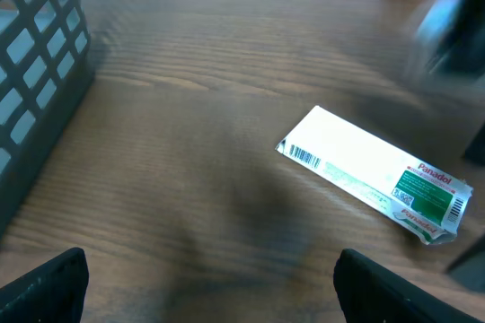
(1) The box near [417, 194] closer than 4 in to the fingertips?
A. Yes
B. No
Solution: B.
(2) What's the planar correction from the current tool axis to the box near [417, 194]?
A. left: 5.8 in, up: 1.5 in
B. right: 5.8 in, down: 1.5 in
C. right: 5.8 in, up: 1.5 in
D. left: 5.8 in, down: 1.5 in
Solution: B.
